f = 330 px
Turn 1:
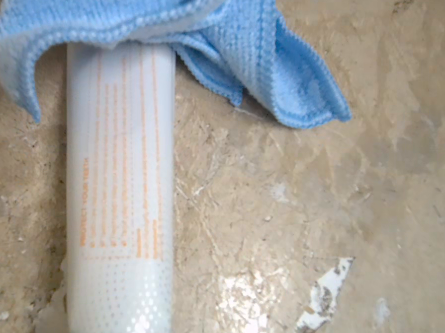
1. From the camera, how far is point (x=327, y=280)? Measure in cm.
about 13.9 cm
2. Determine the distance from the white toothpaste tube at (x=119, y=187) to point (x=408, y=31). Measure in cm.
about 17.3 cm
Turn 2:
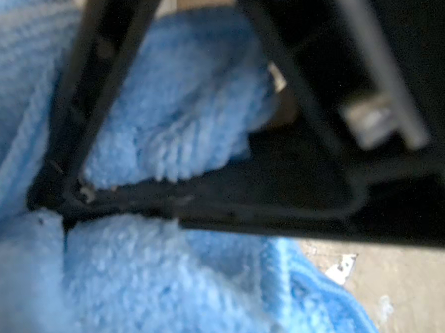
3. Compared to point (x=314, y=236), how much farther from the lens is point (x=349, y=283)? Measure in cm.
about 7.9 cm
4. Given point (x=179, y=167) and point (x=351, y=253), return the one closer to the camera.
point (x=179, y=167)
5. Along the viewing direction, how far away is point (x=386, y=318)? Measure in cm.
about 14.1 cm
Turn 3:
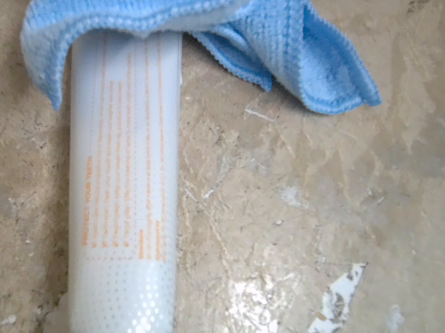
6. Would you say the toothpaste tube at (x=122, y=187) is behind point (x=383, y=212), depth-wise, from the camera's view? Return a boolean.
false
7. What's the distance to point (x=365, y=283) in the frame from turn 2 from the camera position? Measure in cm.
about 14.2 cm
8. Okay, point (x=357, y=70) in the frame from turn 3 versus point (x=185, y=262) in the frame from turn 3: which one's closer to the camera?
point (x=185, y=262) in the frame from turn 3
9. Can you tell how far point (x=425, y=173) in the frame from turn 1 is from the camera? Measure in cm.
about 17.5 cm
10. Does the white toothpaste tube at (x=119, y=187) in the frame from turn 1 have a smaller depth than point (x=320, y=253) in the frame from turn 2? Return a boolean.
true
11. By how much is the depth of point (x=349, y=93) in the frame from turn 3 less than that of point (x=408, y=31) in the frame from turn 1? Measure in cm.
3.6 cm
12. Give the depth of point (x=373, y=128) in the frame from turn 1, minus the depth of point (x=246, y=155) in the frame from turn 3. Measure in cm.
3.2 cm
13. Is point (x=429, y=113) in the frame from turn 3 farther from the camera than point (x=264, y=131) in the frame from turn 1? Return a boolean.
true
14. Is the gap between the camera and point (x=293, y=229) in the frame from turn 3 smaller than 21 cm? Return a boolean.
true
